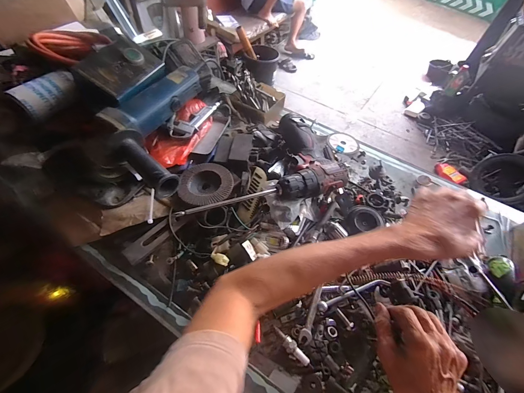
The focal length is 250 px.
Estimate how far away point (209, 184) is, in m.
0.446
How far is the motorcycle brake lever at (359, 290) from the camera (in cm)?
38.6
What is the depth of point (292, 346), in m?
0.338
